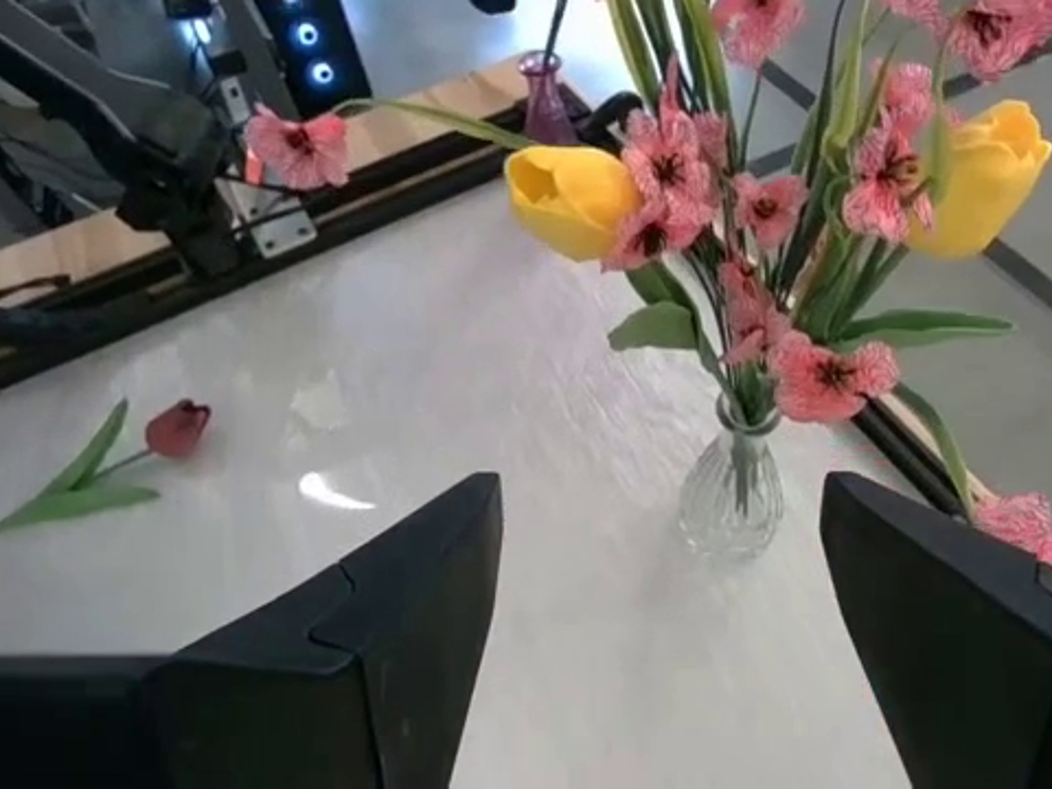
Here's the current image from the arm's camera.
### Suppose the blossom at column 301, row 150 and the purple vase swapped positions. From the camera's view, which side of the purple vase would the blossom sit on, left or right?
right

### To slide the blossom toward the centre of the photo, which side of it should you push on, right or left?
left

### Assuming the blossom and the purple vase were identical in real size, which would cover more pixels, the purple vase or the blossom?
the blossom

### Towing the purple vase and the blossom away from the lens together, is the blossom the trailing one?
yes

